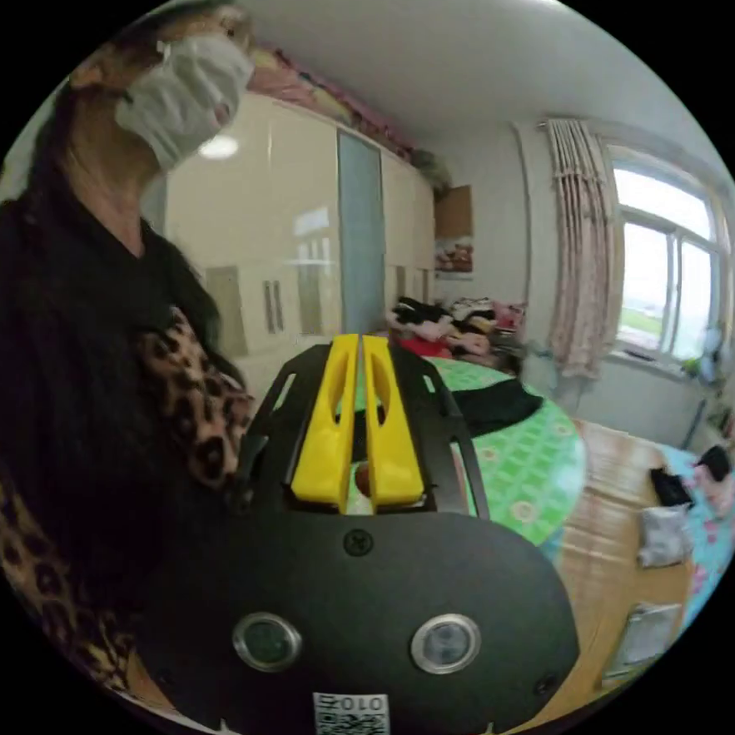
The range from the camera to the surface at (x=418, y=172) is 189 cm.
The surface at (x=290, y=301) has a depth from the camera of 126 cm.
The camera's distance to the surface at (x=495, y=249) is greater than its distance to the surface at (x=216, y=250) by 120 cm.
Between the surface at (x=187, y=230) and the surface at (x=558, y=393), the one closer to the camera is the surface at (x=187, y=230).
The surface at (x=216, y=250) and the surface at (x=558, y=393) sit about 267 cm from each other.
In camera coordinates, the surface at (x=312, y=185) has a depth of 116 cm.
